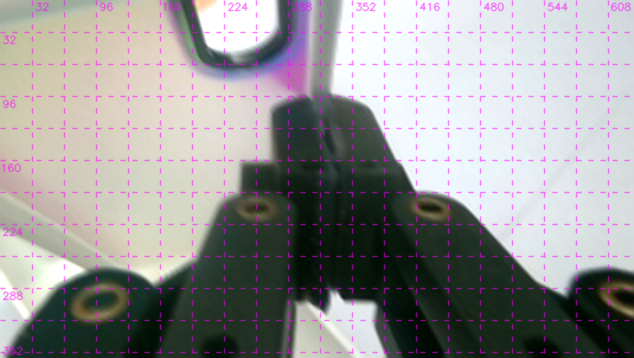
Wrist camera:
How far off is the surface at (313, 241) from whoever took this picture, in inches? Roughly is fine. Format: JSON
{"result_in": 4}
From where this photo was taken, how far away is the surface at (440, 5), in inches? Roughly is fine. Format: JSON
{"result_in": 17}
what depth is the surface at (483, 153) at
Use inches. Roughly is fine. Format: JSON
{"result_in": 14}
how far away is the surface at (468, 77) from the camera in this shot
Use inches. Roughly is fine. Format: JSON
{"result_in": 15}
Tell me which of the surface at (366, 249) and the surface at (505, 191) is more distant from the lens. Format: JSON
{"result": "surface at (505, 191)"}
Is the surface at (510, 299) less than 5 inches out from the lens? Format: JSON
{"result": true}
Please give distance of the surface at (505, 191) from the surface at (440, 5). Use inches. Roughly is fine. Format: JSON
{"result_in": 7}
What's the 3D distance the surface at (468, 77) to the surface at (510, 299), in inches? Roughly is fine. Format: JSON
{"result_in": 14}
